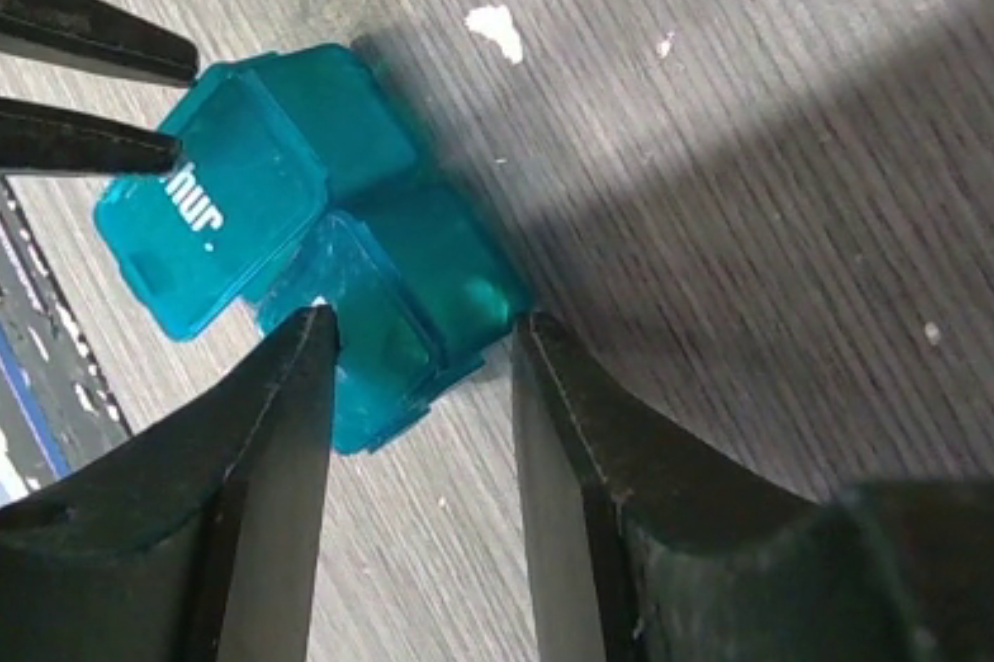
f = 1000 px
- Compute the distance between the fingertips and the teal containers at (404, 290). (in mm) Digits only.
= 13
